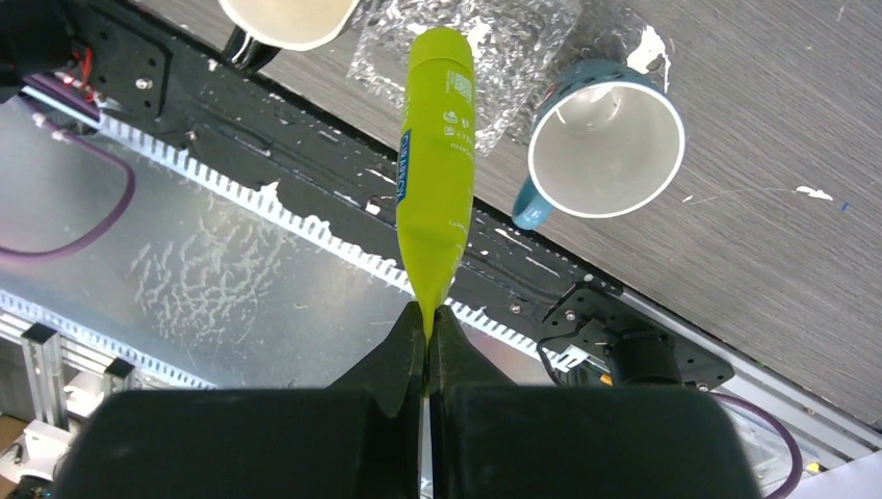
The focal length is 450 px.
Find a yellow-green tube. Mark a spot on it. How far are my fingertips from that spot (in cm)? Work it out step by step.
Where the fingertips would meet: pixel (426, 309), depth ≈ 14.9 cm
Yellow-green tube: pixel (436, 155), depth ≈ 15.6 cm
Forward = object depth − fingertip depth = 15.6 − 14.9 = 0.7 cm
Right of the fingertips ≈ 0.3 cm
Down from the fingertips ≈ -5.3 cm
Total distance = √(forward² + right² + down²) = √(0.7² + 0.3² + (-5.3)²) = 5.4 cm
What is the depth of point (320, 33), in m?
0.230
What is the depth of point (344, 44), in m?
0.343
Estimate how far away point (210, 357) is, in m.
0.610
